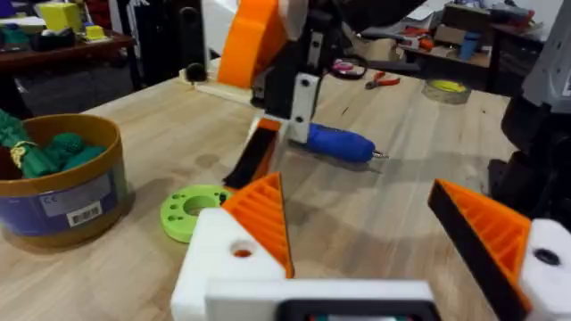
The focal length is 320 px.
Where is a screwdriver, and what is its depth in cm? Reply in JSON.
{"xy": [335, 143], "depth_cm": 50.8}
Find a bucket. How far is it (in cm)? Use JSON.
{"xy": [62, 206], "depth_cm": 31.2}
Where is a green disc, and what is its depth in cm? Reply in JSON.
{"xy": [197, 197], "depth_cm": 40.2}
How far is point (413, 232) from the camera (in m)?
0.402
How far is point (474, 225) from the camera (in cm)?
11.6
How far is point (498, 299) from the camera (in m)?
0.100
